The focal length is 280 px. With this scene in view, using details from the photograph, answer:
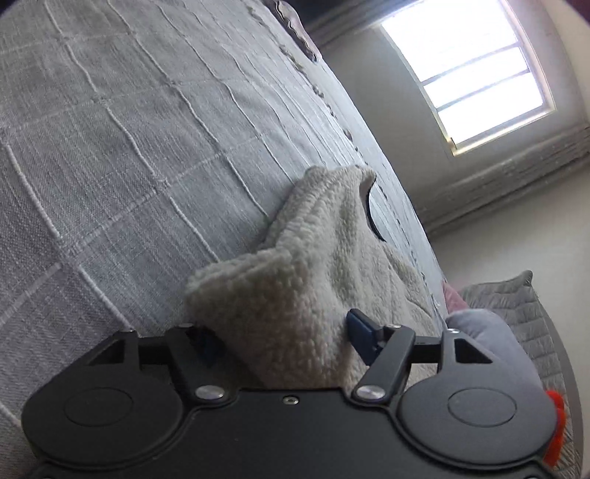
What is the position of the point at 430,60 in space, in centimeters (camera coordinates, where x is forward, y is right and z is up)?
(166.8, 120.0, 158.7)

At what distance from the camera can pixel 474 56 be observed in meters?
1.494

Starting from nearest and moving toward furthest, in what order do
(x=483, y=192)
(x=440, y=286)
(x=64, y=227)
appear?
1. (x=64, y=227)
2. (x=440, y=286)
3. (x=483, y=192)

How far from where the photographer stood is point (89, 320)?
8.6 centimetres

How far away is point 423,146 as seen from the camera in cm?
201.9

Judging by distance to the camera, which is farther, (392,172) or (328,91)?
(392,172)

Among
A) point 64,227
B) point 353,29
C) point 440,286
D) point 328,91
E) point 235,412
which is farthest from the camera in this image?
point 353,29

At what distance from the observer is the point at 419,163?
2100mm

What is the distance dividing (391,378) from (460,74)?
104.04 inches

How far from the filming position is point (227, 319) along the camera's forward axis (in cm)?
10.6

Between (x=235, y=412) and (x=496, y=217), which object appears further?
(x=496, y=217)

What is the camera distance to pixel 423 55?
1657 millimetres

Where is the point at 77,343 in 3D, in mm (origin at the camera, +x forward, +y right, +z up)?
(78, -82, -37)

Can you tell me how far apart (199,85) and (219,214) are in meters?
0.127

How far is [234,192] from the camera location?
192 millimetres

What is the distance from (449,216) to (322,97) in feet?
6.747

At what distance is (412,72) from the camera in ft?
5.606

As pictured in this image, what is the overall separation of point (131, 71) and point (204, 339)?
183 millimetres

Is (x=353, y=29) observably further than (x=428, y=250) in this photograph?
Yes

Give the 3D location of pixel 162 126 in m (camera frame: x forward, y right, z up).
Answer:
(0.152, -0.082, 0.079)

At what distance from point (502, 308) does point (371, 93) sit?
1.869 metres

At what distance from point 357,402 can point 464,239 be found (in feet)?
8.529

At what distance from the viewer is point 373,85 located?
185.0 cm
